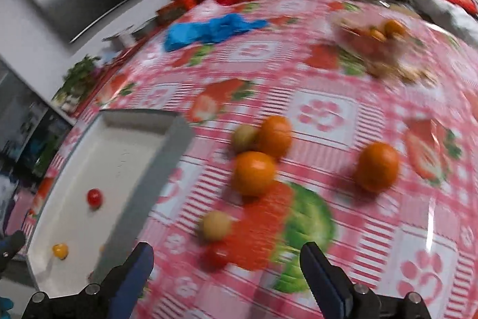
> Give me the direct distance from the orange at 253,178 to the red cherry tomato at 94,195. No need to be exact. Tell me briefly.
Looks like 19 cm.
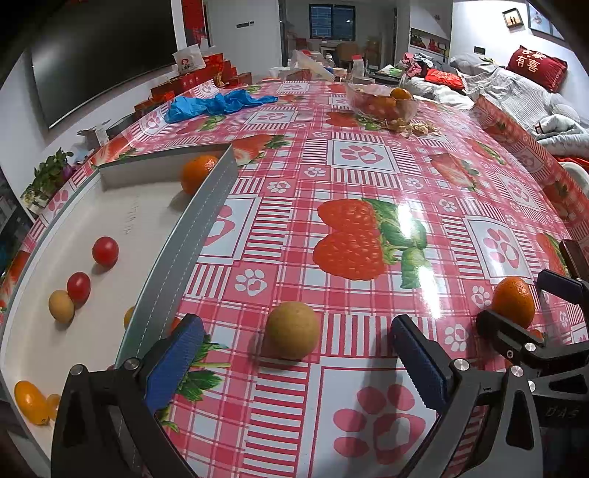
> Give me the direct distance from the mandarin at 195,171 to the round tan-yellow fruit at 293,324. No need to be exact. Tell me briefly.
Looks like 14 cm.
